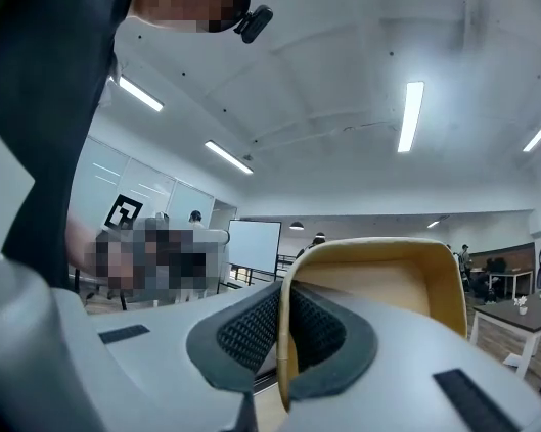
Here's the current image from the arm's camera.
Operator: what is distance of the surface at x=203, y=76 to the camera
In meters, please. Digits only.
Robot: 2.06
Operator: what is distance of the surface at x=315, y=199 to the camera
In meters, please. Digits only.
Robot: 3.73
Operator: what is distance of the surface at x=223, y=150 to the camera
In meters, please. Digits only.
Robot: 2.85
